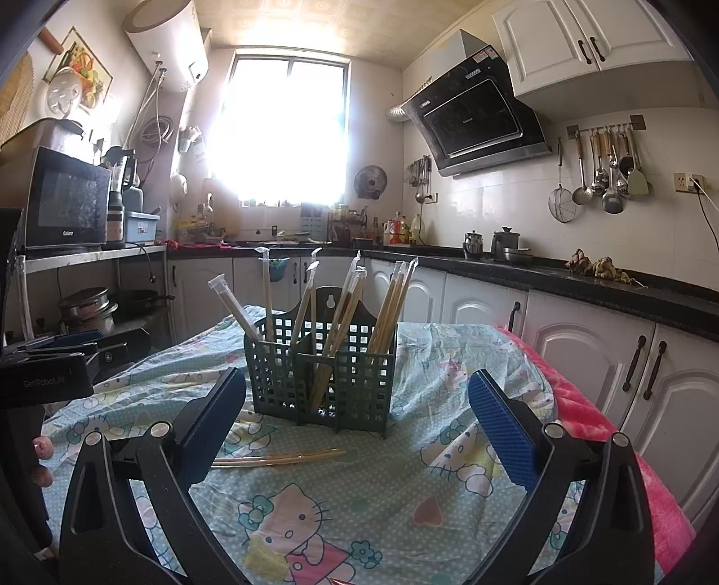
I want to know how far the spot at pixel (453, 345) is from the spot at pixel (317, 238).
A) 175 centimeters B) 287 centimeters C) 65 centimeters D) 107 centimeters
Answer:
A) 175 centimeters
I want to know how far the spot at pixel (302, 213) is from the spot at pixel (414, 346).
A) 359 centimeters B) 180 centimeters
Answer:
B) 180 centimeters
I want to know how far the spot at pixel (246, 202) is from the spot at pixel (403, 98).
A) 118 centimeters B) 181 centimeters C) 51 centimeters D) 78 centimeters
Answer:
B) 181 centimeters
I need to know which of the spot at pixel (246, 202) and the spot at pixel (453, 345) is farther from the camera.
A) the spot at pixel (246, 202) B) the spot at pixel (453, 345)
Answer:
A) the spot at pixel (246, 202)
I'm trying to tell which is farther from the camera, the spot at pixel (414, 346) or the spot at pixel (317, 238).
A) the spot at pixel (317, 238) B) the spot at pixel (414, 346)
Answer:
A) the spot at pixel (317, 238)
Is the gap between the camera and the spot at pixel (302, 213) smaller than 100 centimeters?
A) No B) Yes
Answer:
A) No
